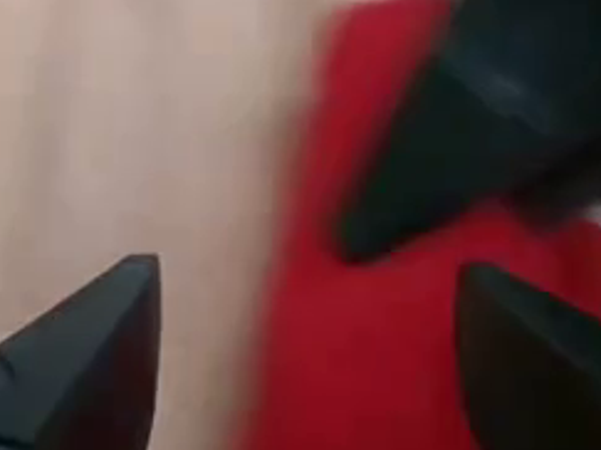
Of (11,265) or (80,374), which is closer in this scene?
(80,374)

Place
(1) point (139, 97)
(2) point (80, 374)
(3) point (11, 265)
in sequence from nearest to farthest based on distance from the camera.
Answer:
(2) point (80, 374) → (3) point (11, 265) → (1) point (139, 97)

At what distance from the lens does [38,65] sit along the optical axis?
168 mm

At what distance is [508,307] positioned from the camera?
0.299ft

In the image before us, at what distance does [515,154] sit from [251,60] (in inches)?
3.15

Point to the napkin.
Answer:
(382, 317)

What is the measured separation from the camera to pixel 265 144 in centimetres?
18.7

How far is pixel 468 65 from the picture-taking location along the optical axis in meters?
0.150

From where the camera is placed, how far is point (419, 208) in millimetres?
147

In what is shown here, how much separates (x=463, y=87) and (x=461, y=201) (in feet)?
0.070

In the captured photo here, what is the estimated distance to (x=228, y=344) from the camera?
0.156 metres

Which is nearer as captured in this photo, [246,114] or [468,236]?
[468,236]

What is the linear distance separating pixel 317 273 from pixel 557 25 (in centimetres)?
6.4

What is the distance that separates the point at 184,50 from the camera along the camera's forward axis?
0.190 meters

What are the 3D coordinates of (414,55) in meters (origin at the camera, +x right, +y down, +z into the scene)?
(0.022, -0.033, 0.155)

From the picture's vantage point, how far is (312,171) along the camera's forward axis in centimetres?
18.1

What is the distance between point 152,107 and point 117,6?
0.101 feet

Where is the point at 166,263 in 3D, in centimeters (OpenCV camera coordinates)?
(-2.7, 0.7, 15.8)
